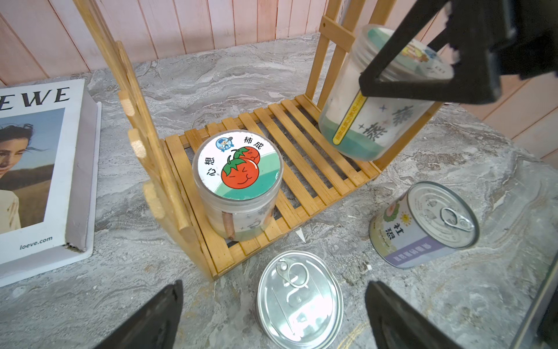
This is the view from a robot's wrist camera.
Q1. Should the TCP slide left or right to align with the purple-labelled can?
A1. right

Q2. Compute the x-y correction (tool frame, no approach) needed to point the gripper at the tomato jar at pixel (237, 165). Answer in centimetres. Round it.
A2. 3 left, 2 up

Q3. Distance from the jaw tips to the tomato jar at pixel (237, 165) along the approach axis (centimetres)? Round it. Just the number.
A3. 10

Q4. Would the gripper still be short of the purple-labelled can after advancing 19 cm in the direction it points? (yes/no)
A4. No.

